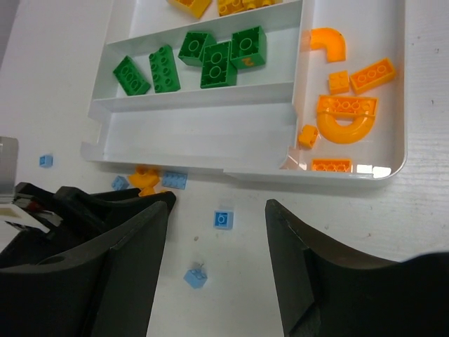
Query: If the robot grabbed at the view's centre and missed the light blue brick at pixel (121, 184), on which side of the light blue brick at pixel (121, 184) did that attempt land, left or right?
a) right
b) left
Result: a
Query: Suppose the robot picks up the orange curved lego at pixel (330, 38), then the light blue brick at pixel (121, 184). Which way does its hand move between the picks, left or right?
a) left
b) right
Result: a
Query: If I put my fingers on the right side of the orange curved lego at pixel (330, 38), from the camera's view, are they between the orange curved lego at pixel (330, 38) and the blue cube at pixel (195, 277)?
a) no
b) yes
Result: a
